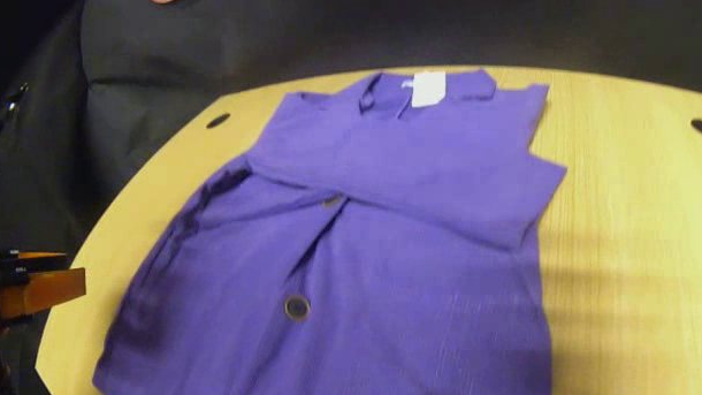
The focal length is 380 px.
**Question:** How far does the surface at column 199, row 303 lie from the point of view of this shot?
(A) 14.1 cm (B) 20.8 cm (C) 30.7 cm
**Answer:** C

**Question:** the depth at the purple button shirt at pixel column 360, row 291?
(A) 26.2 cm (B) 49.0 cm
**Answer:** A

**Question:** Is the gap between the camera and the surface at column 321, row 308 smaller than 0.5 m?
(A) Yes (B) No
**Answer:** A

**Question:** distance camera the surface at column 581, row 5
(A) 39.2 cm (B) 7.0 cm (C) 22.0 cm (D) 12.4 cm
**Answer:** A

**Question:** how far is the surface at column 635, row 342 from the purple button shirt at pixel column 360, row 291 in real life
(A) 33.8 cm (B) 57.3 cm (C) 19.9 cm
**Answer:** C

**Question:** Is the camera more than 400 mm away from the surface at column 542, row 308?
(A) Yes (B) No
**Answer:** B

